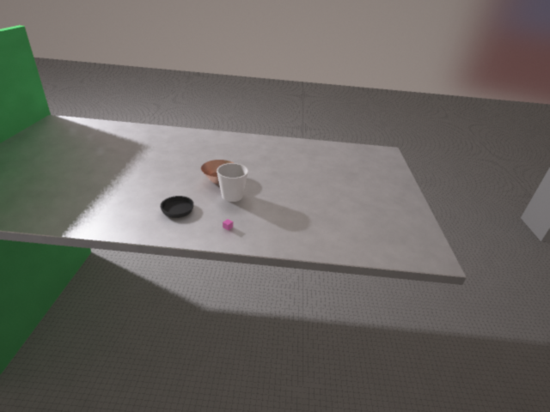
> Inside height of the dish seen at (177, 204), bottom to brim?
0.5 in
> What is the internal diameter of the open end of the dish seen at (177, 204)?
3.3 in
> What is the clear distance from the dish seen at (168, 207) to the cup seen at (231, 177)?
3.5 in
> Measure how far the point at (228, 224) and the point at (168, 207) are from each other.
7.9 in
